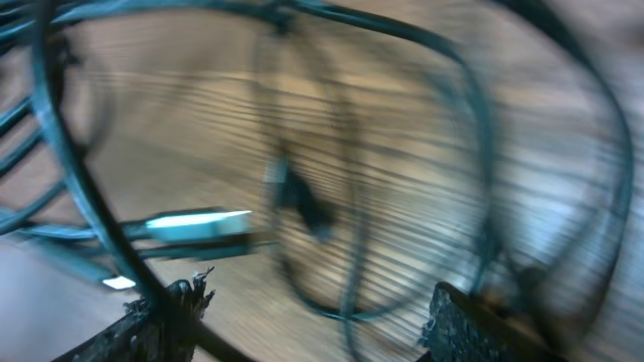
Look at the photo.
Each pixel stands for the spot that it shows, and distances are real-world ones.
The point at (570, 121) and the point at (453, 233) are 2.4 inches apart.
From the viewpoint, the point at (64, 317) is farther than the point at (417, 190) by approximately 5.9 inches.
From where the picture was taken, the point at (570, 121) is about 4.8 inches away.
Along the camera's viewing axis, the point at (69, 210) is 14.0 inches out.
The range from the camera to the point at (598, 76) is 4.7 inches.
